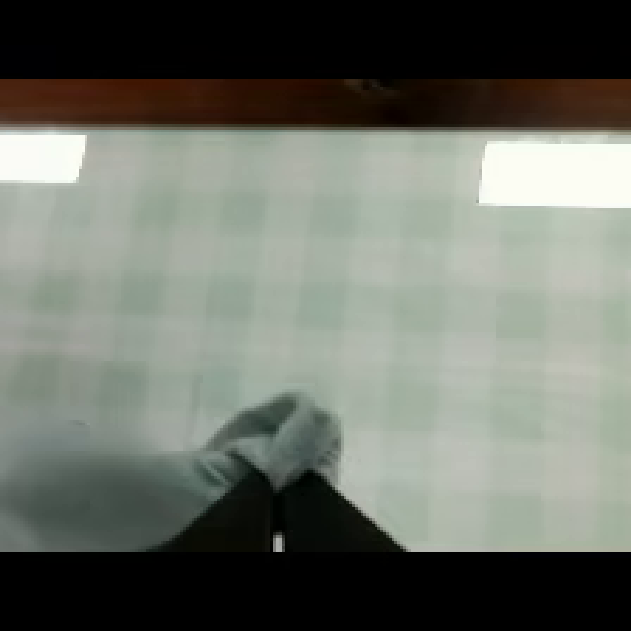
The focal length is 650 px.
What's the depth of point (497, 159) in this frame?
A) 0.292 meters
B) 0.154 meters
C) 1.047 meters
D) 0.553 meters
D

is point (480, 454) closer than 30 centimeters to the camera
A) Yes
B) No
B

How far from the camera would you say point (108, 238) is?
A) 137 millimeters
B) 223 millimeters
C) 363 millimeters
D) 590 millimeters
D

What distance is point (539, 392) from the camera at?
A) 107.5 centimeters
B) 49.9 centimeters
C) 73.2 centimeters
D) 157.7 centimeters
B

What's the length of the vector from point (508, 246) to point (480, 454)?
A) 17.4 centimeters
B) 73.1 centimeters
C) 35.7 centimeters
A

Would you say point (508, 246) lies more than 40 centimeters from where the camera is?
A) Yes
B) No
A

